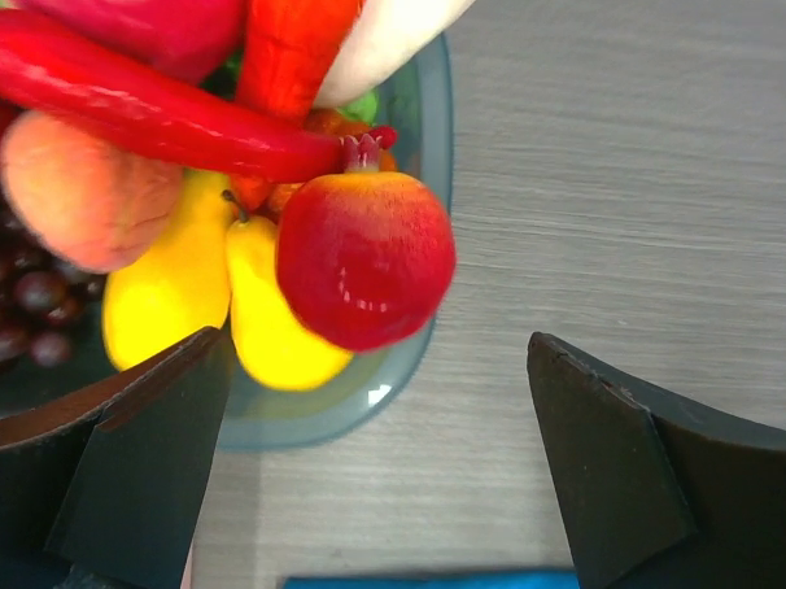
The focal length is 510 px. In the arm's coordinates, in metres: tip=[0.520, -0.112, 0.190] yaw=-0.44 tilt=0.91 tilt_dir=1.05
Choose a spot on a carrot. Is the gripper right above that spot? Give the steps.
Carrot: at (304, 8)
Going straight down, the gripper lands at: (368, 332)
Gap right in the image ≈ -0.023 m
Gap up in the image ≈ 0.110 m
Image right, in the arm's axes = (cos(yaw), sin(yaw)) = (cos(-0.44), sin(-0.44)) = (0.905, -0.426)
Image up, in the arm's axes = (-sin(yaw), cos(yaw)) = (0.426, 0.905)
Move = gap right · image right + gap up · image up = -0.023 · (0.905, -0.426) + 0.110 · (0.426, 0.905) = (0.026, 0.109) m
Target = tip + move = (0.520, -0.112) + (0.026, 0.109) = (0.546, -0.003) m
Distance to move = √(0.026² + 0.109²) = 0.112 m
Lined up (within 0.02 m)? 0.112 ≥ 0.02, so no
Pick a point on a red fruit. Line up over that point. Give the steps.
Red fruit: at (365, 244)
Going straight down, the gripper lands at: (368, 332)
Gap right in the image ≈ -0.002 m
Gap up in the image ≈ 0.032 m
Image right, in the arm's axes = (cos(yaw), sin(yaw)) = (cos(-0.44), sin(-0.44)) = (0.905, -0.426)
Image up, in the arm's axes = (-sin(yaw), cos(yaw)) = (0.426, 0.905)
Move = gap right · image right + gap up · image up = -0.002 · (0.905, -0.426) + 0.032 · (0.426, 0.905) = (0.012, 0.030) m
Target = tip + move = (0.520, -0.112) + (0.012, 0.030) = (0.532, -0.082) m
Distance to move = √(0.012² + 0.030²) = 0.032 m
Lined up before moving (within 0.02 m)? 0.032 ≥ 0.02, so no
